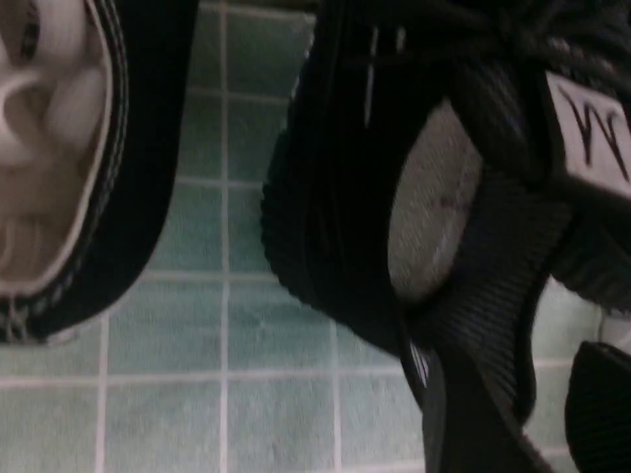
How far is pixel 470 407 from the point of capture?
93 mm

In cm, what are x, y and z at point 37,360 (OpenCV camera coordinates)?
(-11.0, 4.9, 23.2)

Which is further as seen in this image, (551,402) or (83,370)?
(551,402)

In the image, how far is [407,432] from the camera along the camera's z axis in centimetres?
27.2

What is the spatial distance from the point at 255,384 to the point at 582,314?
0.19 meters

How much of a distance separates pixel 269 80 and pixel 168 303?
4.67 inches

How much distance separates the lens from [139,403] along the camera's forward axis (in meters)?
0.24

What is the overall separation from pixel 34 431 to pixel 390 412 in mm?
150

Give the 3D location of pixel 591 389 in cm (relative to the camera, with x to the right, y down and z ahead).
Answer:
(4.9, 2.8, 10.9)

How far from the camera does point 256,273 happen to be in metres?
0.27

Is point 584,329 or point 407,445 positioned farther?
point 584,329

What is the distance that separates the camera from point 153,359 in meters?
0.25

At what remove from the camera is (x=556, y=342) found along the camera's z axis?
319 mm

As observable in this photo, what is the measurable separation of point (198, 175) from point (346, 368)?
0.11 metres

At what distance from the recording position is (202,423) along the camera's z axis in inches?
9.71

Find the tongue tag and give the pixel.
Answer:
[594,140]

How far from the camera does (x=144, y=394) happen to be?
242mm

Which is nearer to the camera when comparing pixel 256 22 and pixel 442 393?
pixel 442 393
